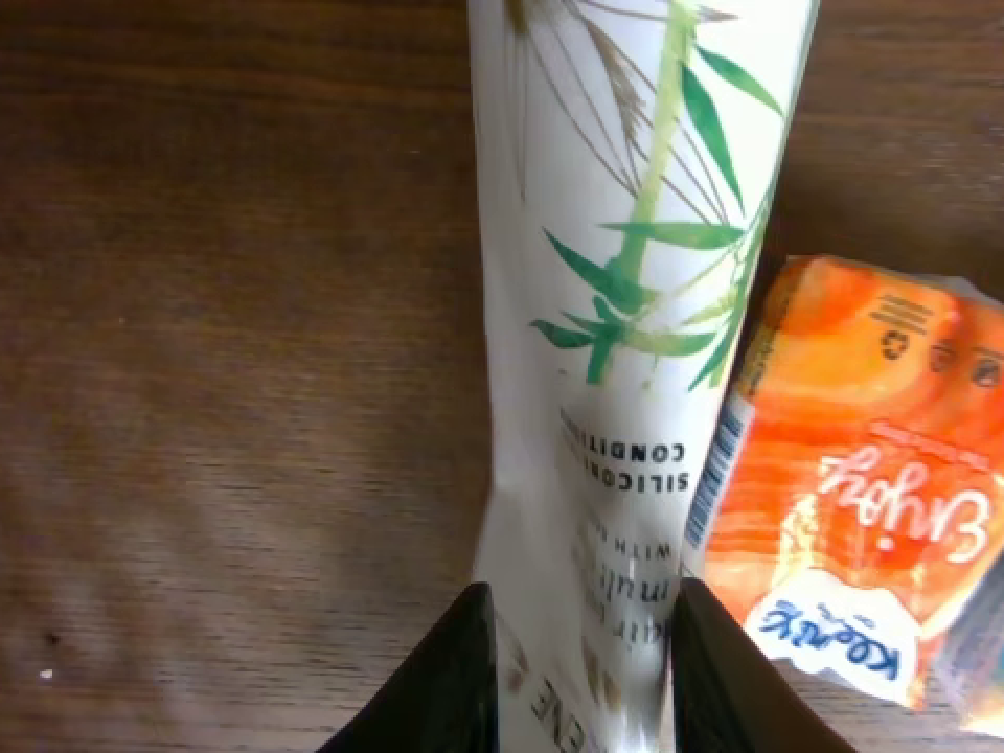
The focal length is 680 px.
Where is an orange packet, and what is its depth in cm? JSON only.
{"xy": [910, 400], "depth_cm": 10.6}
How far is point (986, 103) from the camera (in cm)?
11.9
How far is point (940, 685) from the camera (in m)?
0.118
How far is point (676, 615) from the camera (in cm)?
8.4
